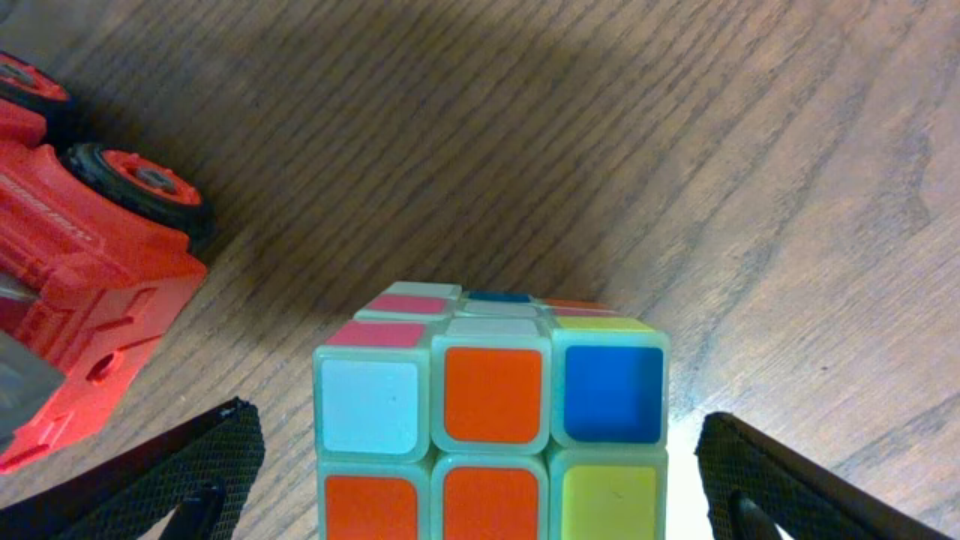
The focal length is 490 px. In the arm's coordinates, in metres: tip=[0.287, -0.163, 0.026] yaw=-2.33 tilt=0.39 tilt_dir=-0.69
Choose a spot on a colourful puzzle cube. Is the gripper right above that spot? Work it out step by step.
Colourful puzzle cube: at (608, 485)
Going straight down, the gripper lands at: (474, 446)
Gap right in the image ≈ 0.021 m
Gap up in the image ≈ 0.002 m
Image right, in the arm's axes = (cos(yaw), sin(yaw)) = (cos(-2.33), sin(-2.33)) = (-0.688, -0.725)
Image up, in the arm's axes = (-sin(yaw), cos(yaw)) = (0.725, -0.688)
Move = gap right × image right + gap up × image up = 0.021 × (-0.688, -0.725) + 0.002 × (0.725, -0.688) = (-0.013, -0.017) m
New position = tip + move = (0.287, -0.163) + (-0.013, -0.017) = (0.274, -0.180) m
Length of the move = √((-0.013)² + (-0.017)²) = 0.021 m
Lined up (within 0.02 m)? 0.021 ≥ 0.02, so no
